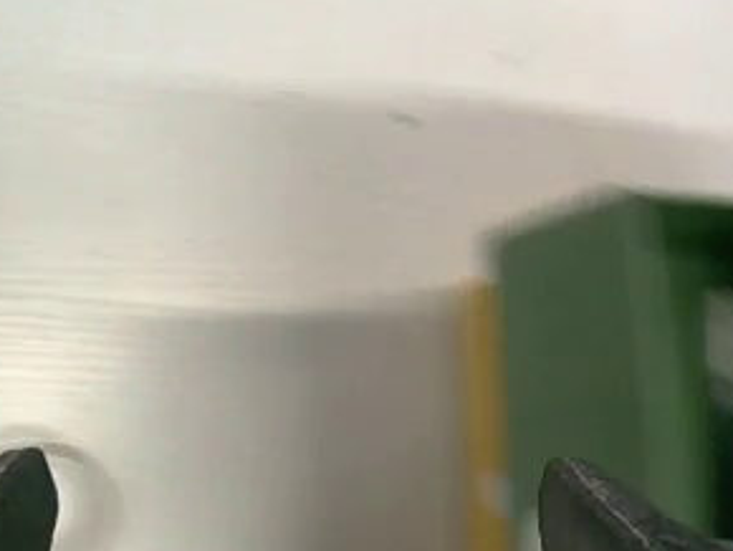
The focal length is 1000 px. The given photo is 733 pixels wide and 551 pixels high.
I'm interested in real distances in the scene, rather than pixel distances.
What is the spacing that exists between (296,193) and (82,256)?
10.2 centimetres

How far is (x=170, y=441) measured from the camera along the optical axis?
1.311ft

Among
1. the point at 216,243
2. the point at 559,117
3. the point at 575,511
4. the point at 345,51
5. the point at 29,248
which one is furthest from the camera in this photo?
the point at 559,117

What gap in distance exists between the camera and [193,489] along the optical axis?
402 mm

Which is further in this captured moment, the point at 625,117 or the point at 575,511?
the point at 625,117

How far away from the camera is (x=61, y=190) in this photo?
1.289ft

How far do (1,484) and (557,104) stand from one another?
44.7cm

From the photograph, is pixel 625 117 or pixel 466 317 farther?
pixel 625 117

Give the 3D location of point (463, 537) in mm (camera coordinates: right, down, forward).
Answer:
(46, 124, 465)

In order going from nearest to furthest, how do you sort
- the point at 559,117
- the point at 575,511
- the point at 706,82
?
the point at 575,511
the point at 559,117
the point at 706,82

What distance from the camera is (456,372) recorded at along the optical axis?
47.4cm

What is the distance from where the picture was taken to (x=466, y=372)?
0.478m

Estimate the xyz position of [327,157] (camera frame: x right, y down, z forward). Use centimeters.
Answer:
(-1.8, -5.2, 45.6)

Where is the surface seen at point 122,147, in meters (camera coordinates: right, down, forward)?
(-0.100, -0.052, 0.408)

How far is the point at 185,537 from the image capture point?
397mm

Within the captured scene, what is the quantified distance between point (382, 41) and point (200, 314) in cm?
16.2

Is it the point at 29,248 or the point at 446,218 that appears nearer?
the point at 29,248

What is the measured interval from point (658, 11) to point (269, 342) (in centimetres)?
31.3

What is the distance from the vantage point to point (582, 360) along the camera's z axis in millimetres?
255

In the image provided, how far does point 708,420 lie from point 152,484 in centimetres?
21.3

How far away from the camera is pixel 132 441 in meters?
0.391

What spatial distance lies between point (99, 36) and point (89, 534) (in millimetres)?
201

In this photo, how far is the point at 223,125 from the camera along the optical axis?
43.3 cm
